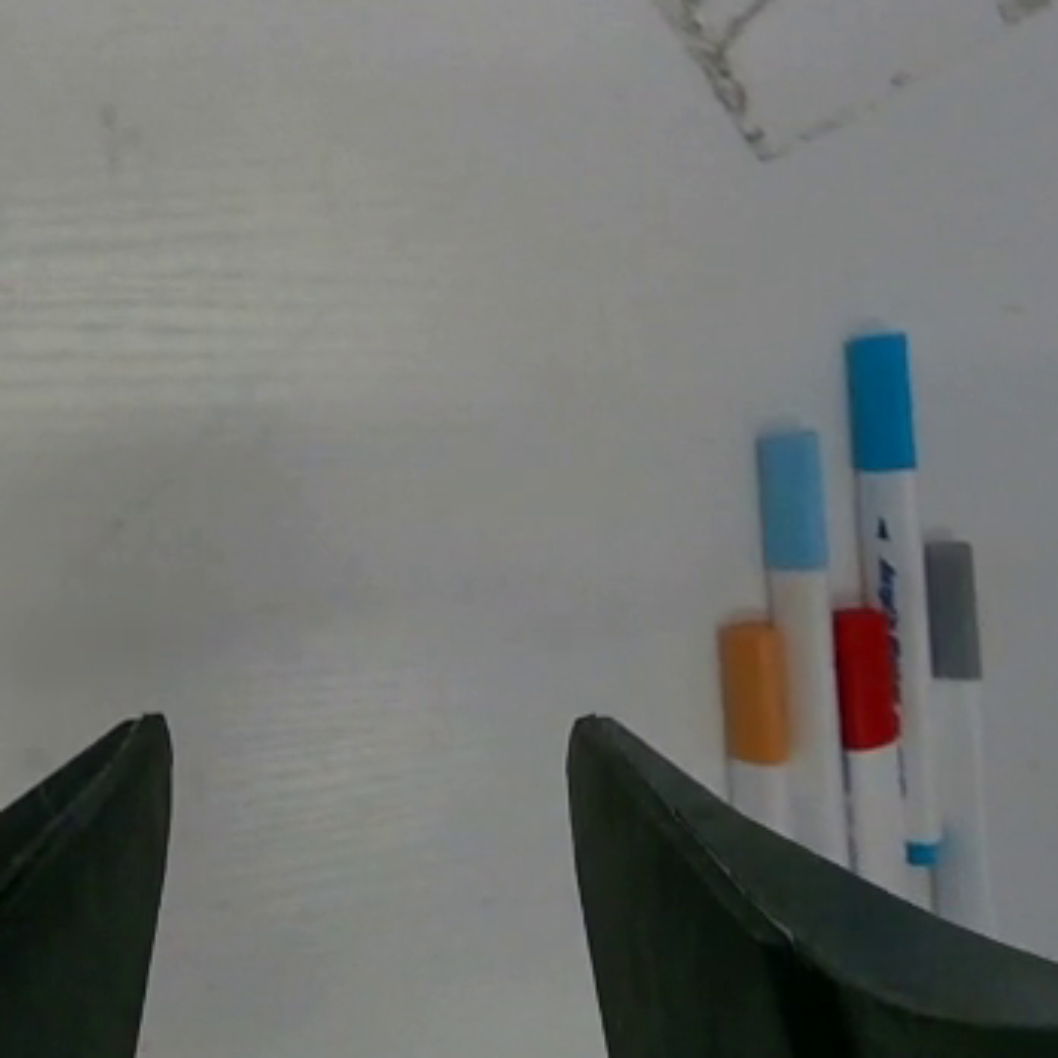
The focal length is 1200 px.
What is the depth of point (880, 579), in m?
0.268
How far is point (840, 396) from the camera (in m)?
0.269
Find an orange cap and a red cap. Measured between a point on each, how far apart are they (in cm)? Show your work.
Orange cap: at (749, 646), depth: about 26.4 cm
Red cap: at (861, 639), depth: about 26.7 cm
Difference across the image: about 2.6 cm
Depth difference = 26.7 - 26.4 = 0.3 cm
Straight-line distance = sqrt(difference across the image^2 + depth difference^2) = sqrt(2.6^2 + 0.3^2) = 2.6 cm
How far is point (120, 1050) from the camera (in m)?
0.118
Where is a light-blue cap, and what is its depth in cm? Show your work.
Pixel: (788, 454)
Edges: (786, 429), (796, 569)
Apparent span = sqrt((796 - 786)^2 + (569 - 429)^2) = 140 px
Real span: about 3.1 cm
Depth = focal length * real span / apparent span = 1200 * 3.1 / 140 = 26.6 cm
